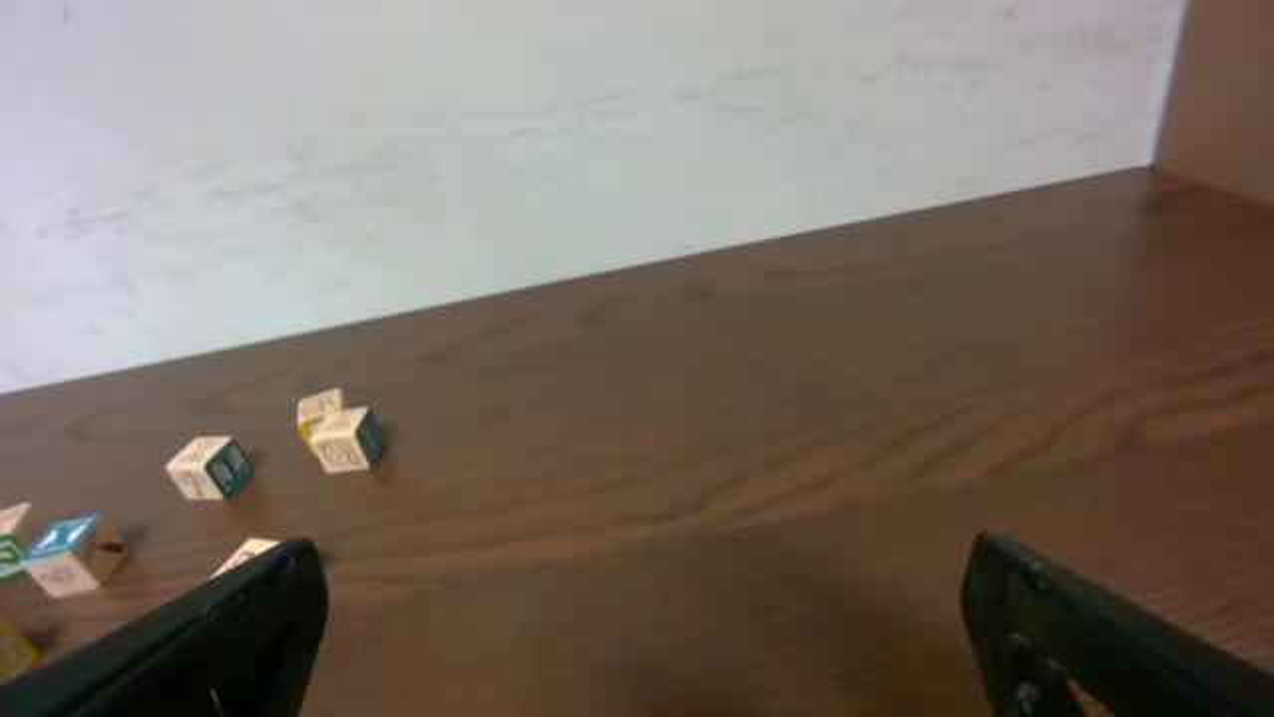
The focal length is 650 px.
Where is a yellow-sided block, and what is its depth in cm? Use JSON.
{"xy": [321, 405], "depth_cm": 43.3}
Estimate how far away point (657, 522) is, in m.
0.332
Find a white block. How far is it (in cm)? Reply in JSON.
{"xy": [347, 435], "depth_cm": 39.8}
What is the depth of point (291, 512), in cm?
38.8
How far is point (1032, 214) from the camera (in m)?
0.568
